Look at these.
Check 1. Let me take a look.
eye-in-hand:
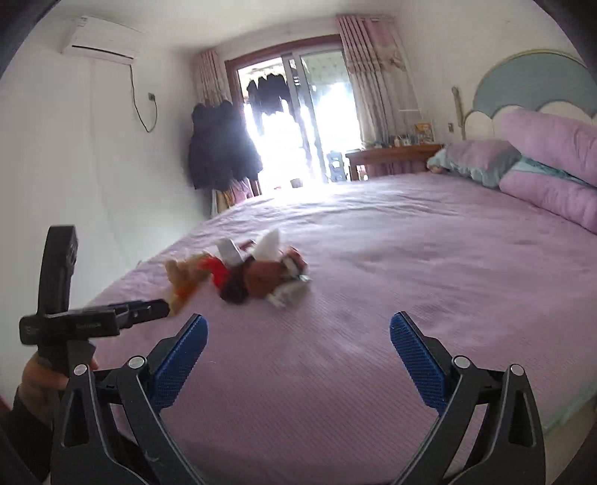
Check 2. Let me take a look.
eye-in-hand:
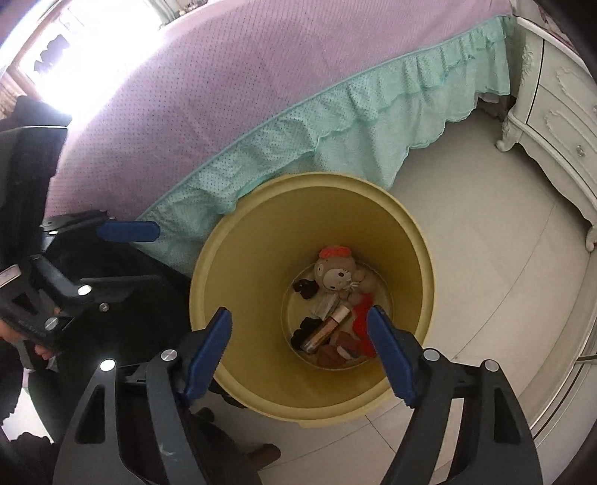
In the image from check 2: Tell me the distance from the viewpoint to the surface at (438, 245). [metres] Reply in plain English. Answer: The z-distance from the camera to the surface at (438, 245) is 0.45 m.
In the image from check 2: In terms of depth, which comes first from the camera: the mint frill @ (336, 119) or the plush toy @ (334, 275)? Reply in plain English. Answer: Comparing how far the mint frill @ (336, 119) and the plush toy @ (334, 275) are from the camera, the nearer is the mint frill.
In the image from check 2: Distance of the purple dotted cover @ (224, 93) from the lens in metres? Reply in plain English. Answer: The range from the camera to the purple dotted cover @ (224, 93) is 0.18 m.
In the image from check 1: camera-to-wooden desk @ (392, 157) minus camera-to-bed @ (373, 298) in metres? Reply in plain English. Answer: Relative to the bed @ (373, 298), the wooden desk @ (392, 157) is further back by 1.63 m.
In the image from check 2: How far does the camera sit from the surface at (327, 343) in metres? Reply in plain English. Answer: Seen from the camera, the surface at (327, 343) lies at a depth of 0.44 m.
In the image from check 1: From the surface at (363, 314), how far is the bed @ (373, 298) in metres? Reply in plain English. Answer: Measured point to point, the surface at (363, 314) and the bed @ (373, 298) are 0.04 m apart.
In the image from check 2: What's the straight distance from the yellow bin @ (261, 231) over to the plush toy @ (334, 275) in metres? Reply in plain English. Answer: The distance from the yellow bin @ (261, 231) to the plush toy @ (334, 275) is 0.15 m.
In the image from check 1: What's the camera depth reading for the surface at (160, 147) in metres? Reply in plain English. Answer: Judging by eye, the surface at (160, 147) is 1.64 m from the camera.
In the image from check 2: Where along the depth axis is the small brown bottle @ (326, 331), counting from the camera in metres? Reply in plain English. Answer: The depth at the small brown bottle @ (326, 331) is 0.43 m.
